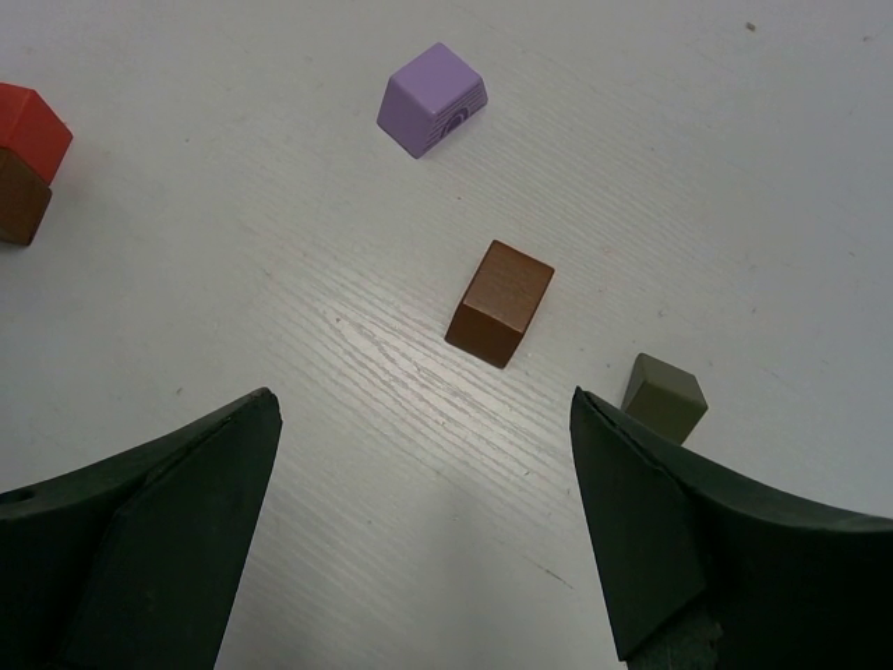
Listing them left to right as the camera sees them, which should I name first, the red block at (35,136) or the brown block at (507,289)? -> The red block.
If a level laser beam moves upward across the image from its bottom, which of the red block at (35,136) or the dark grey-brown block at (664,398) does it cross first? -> The dark grey-brown block.
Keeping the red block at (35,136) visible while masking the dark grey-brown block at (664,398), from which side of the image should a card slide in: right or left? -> Right.
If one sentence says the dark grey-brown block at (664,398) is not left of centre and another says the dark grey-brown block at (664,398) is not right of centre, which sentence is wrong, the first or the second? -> The second.
